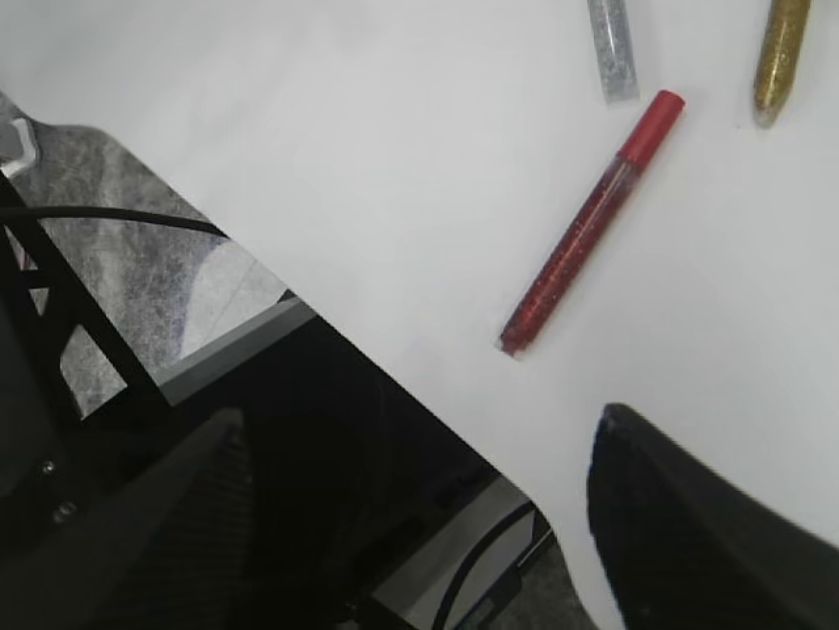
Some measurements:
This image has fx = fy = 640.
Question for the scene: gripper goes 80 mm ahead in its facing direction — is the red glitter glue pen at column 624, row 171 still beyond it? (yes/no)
Yes
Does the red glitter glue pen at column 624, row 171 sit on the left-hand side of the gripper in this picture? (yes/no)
No
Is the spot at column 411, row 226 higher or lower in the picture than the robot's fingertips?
The spot at column 411, row 226 is higher in the picture.
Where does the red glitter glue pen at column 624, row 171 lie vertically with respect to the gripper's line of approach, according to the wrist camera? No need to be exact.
6 mm up in the wrist view.
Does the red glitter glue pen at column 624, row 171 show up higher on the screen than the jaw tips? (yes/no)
Yes.
